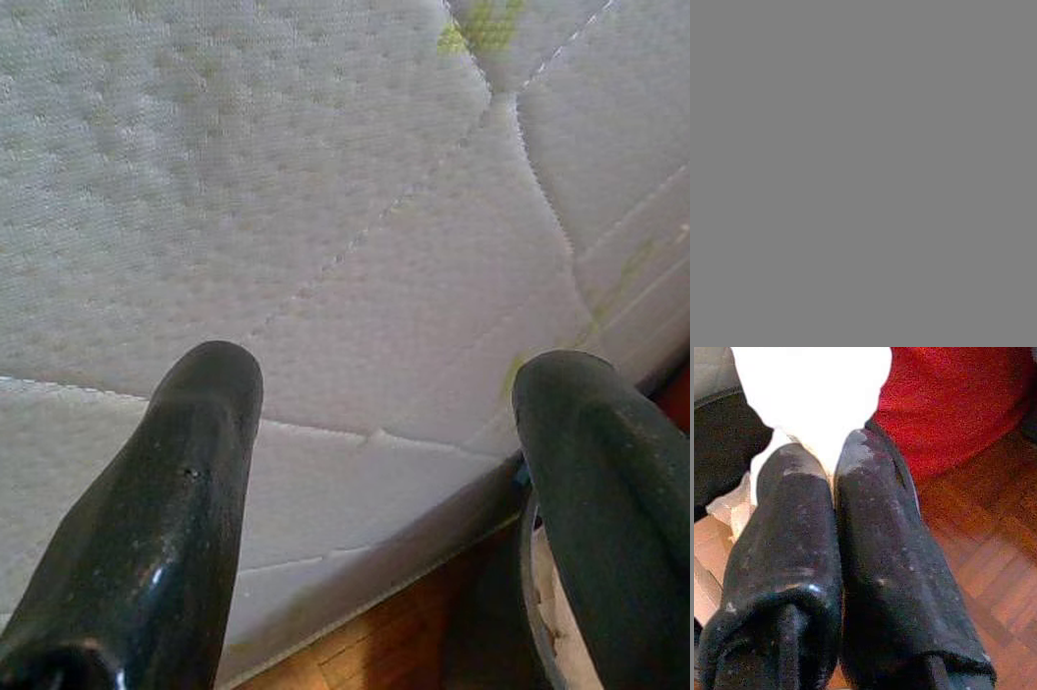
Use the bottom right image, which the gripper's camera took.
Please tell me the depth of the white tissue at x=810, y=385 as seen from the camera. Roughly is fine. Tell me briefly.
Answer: 9 cm, roughly.
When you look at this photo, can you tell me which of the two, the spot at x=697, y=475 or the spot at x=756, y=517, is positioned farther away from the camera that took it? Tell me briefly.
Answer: The spot at x=697, y=475 lies farther out.
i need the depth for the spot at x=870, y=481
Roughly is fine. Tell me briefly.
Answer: About 7 cm from the camera.
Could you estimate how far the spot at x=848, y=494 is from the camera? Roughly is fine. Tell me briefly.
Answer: Somewhere near 7 cm.
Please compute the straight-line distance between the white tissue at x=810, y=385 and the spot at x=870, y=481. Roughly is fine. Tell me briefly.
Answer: Best guess: 3 cm.
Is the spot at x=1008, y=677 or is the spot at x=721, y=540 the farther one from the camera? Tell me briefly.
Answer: Farther: the spot at x=1008, y=677
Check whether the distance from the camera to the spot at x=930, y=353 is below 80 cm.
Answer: yes
